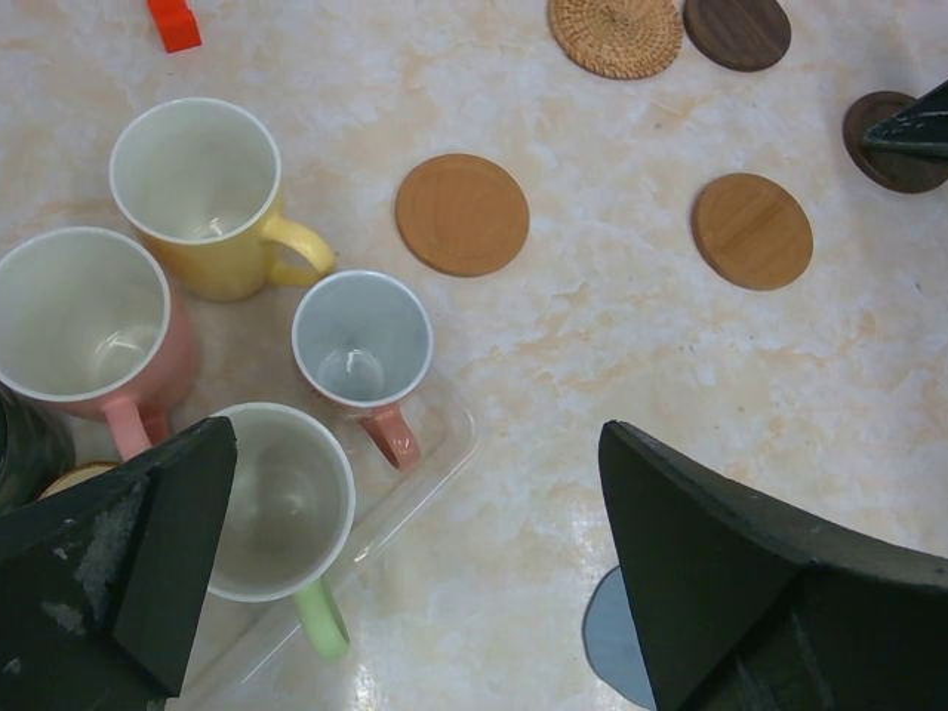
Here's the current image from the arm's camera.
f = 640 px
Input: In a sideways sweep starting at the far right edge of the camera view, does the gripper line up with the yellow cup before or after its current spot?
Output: after
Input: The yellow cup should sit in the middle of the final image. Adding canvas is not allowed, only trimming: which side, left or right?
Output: right
